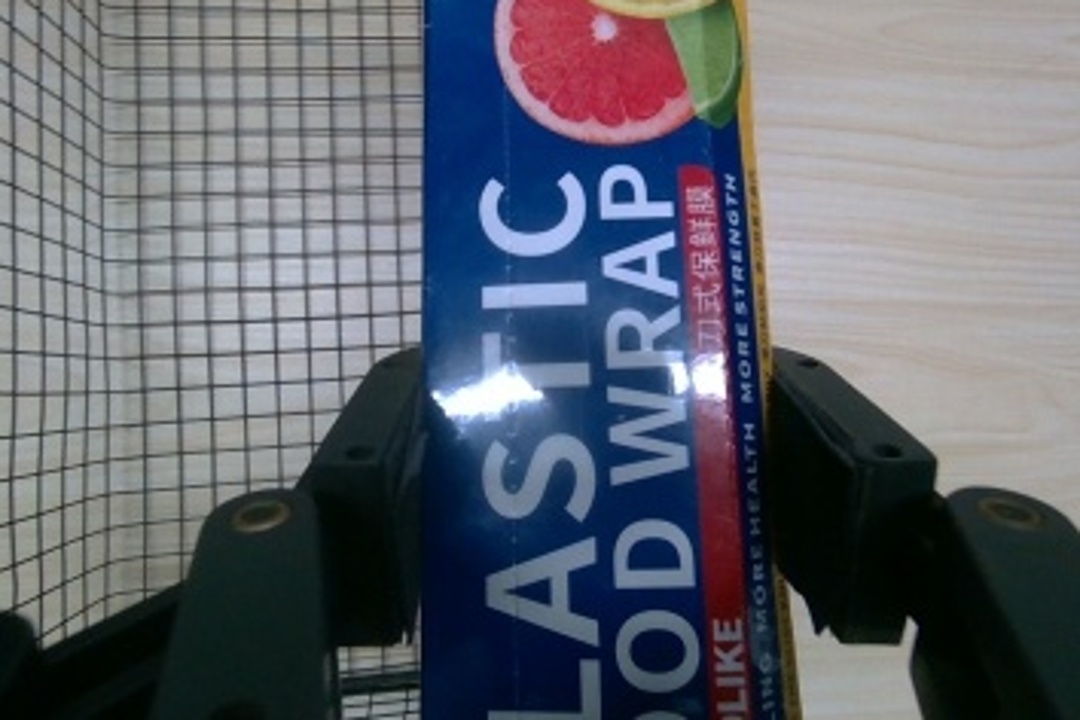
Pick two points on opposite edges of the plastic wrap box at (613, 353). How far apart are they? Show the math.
Actual size ≈ 3.9 cm
Edge pixels: (422, 353), (755, 353)
Size in the image = 755 - 422 = 333 px
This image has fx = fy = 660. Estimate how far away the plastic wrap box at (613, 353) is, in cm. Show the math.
Depth = focal length * actual size / size in the image = 660 * 3.9 / 333 = 7.7 cm
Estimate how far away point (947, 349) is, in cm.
30.4
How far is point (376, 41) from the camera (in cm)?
28.0
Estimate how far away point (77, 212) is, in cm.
25.9
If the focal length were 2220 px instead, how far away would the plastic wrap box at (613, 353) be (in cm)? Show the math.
Depth = focal length * actual size / size in the image = 2220 * 3.9 / 333 = 26.0 cm
